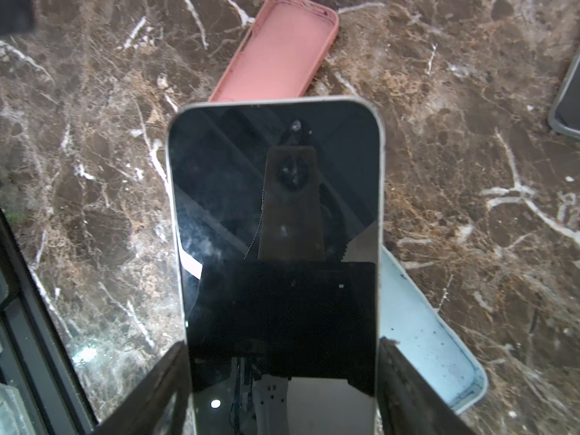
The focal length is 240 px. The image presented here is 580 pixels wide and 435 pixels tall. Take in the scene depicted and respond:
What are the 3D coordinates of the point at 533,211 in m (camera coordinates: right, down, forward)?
(0.172, -0.004, 0.176)

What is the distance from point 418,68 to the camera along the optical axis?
0.202 metres

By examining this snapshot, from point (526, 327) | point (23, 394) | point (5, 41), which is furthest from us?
point (5, 41)

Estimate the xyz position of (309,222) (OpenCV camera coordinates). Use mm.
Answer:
(6, 2, 81)

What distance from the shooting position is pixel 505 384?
0.168 m

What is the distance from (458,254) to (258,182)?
173 millimetres

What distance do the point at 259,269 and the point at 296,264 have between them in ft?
0.042

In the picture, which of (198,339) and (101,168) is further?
(101,168)

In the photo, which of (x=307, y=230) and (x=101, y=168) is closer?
(x=307, y=230)

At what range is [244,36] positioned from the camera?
23.6cm

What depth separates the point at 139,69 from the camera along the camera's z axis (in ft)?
0.837

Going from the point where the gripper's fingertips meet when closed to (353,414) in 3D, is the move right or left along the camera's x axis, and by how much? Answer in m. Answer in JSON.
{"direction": "right", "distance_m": 0.027}

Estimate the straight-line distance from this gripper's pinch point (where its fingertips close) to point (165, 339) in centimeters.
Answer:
17.1

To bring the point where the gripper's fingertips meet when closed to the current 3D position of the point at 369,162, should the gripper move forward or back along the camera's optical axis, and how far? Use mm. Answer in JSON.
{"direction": "back", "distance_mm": 17}

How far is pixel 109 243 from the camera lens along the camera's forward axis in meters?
0.238

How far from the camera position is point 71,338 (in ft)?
0.769

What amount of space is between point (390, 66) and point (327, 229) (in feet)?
0.623

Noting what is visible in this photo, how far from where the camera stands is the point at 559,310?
6.59 inches

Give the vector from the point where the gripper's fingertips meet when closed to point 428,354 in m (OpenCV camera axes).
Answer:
(0.102, 0.042, 0.083)

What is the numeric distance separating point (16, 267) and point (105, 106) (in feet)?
0.619

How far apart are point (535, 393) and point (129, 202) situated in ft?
1.159

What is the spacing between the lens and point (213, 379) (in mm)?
90

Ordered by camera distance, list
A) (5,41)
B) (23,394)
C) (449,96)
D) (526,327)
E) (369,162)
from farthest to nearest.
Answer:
(5,41)
(23,394)
(449,96)
(526,327)
(369,162)

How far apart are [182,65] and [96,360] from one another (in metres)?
0.284

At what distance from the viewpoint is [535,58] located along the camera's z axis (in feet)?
0.614

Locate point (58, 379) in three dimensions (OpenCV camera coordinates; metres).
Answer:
(-0.224, 0.147, 0.230)

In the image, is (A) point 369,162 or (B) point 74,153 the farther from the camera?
(B) point 74,153
